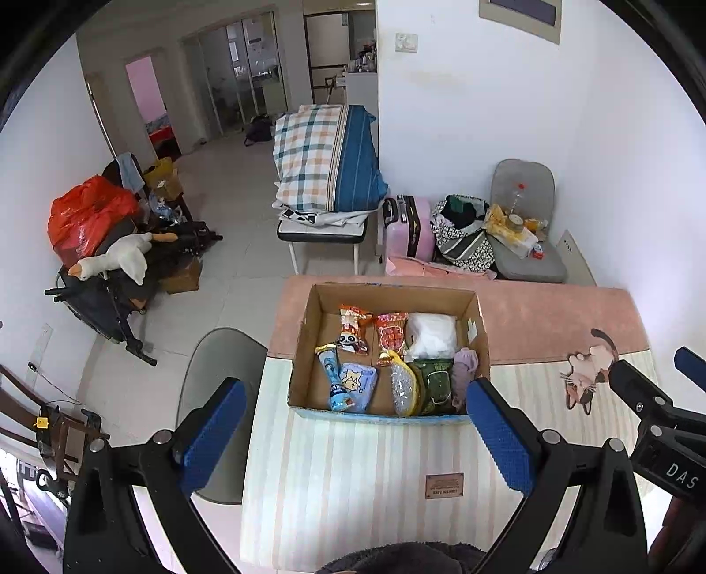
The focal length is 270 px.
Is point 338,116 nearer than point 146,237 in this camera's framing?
Yes

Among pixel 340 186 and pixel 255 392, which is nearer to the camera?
pixel 255 392

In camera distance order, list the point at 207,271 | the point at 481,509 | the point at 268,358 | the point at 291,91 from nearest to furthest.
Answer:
the point at 481,509 → the point at 268,358 → the point at 207,271 → the point at 291,91

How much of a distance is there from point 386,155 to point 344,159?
0.647ft

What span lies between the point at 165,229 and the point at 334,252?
118.6cm

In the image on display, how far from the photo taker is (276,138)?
3.650 ft

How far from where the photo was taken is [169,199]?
1.51 m

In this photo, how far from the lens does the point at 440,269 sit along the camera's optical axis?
3.711 feet

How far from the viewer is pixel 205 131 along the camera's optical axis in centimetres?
316.2

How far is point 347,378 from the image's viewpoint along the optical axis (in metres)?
0.47

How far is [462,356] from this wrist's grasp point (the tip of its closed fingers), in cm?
36.8

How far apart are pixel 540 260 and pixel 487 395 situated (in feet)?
4.10

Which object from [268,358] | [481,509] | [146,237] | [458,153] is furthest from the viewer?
[146,237]

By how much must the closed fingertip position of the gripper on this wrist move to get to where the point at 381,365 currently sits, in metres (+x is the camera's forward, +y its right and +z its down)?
(0.377, 0.053, 0.092)

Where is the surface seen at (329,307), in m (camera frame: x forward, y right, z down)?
(0.578, -0.051, 0.018)

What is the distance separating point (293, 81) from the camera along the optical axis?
2.58 meters

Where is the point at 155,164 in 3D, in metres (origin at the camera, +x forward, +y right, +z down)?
(2.274, -2.344, -1.597)

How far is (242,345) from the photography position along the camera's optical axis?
53.8 centimetres

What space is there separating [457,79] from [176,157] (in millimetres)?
4230

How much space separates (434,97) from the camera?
0.83 m

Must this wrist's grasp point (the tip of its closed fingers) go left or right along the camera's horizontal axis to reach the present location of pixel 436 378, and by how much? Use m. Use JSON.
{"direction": "right", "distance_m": 0.144}

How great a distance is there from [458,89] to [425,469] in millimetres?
1239

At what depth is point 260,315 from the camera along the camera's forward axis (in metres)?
1.44

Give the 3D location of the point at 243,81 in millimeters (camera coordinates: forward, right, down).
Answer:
(2663, -1554, -3076)

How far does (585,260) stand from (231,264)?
200.9cm

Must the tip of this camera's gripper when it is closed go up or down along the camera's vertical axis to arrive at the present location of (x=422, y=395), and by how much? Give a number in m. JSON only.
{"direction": "down", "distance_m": 0.134}
